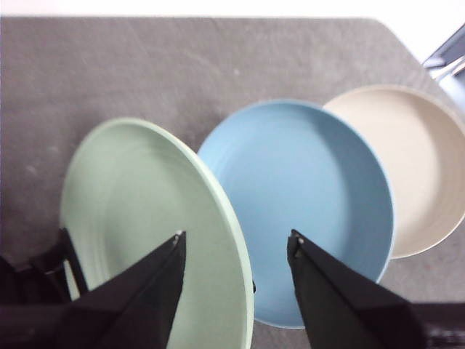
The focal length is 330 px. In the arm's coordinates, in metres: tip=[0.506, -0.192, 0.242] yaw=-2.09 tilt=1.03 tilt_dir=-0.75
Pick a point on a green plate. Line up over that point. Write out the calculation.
Green plate: at (138, 187)
Where the gripper would land: (151, 340)
Offset right in the picture: about -0.040 m
Offset up in the picture: about 0.083 m
Picture right, in the arm's axes = (cos(yaw), sin(yaw)) = (cos(-2.09), sin(-2.09)) = (-0.496, -0.868)
Picture up, in the arm's axes = (-sin(yaw), cos(yaw)) = (0.868, -0.496)
Move = offset right * picture right + offset up * picture up = -0.040 * (-0.496, -0.868) + 0.083 * (0.868, -0.496) = (0.092, -0.006) m
Goal = tip + move = (0.506, -0.192) + (0.092, -0.006) = (0.598, -0.198) m
Distance to move = sqrt(0.092^2 + (-0.006)^2) = 0.092 m
Already lined up (within 0.02 m)? 0.092 >= 0.02, so no
